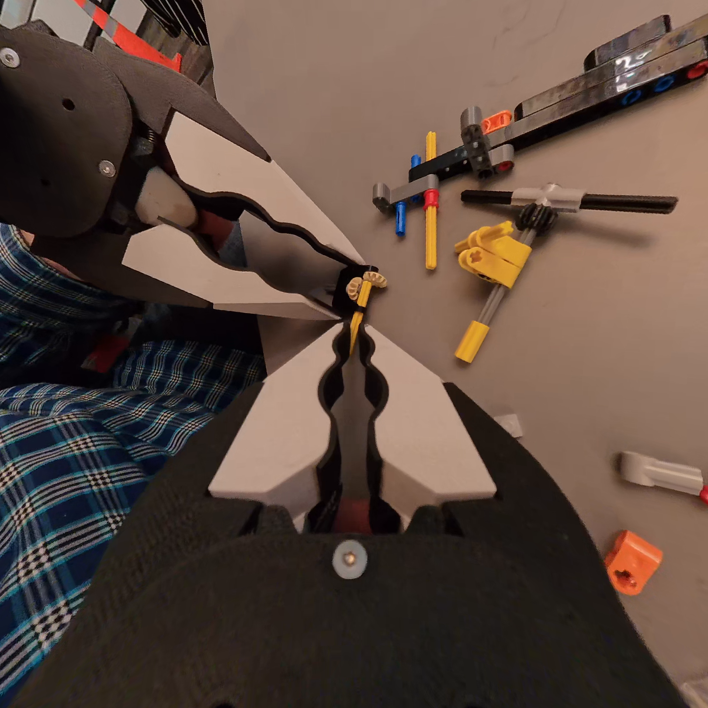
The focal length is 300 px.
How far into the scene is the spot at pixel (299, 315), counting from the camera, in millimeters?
approx. 156 mm
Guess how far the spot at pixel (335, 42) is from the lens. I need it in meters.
approx. 0.214 m
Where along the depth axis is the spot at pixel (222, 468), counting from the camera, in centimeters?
approx. 6.8 cm
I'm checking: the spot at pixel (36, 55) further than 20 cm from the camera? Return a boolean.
false
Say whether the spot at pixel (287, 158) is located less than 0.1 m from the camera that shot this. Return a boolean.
false
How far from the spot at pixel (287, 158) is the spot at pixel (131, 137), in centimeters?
approx. 12.7 cm
